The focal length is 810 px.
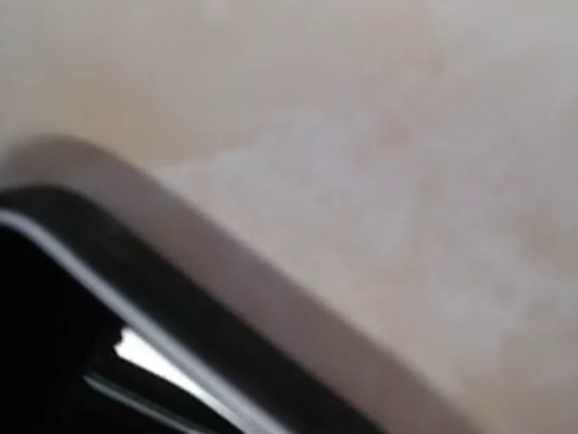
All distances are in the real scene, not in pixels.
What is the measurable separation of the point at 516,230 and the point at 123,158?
5.1 centimetres

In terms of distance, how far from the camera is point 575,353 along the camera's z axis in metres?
0.091

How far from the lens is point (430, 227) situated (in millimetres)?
94

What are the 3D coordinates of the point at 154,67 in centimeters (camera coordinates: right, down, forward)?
(-1.7, -1.9, 10.3)

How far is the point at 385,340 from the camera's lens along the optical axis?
0.098 meters

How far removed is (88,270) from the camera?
0.318 ft

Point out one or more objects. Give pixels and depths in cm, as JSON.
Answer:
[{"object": "case", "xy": [264, 391], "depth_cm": 9.2}]

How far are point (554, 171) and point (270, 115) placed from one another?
0.034 meters

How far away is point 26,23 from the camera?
0.108 m

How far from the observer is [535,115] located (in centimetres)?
8.9

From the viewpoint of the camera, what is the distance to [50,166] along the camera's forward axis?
0.110m

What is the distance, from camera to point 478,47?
0.090 m

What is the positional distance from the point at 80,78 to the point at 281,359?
0.045 metres

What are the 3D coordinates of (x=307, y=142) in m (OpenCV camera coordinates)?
(0.002, -0.009, 0.098)

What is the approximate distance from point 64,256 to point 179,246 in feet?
0.049
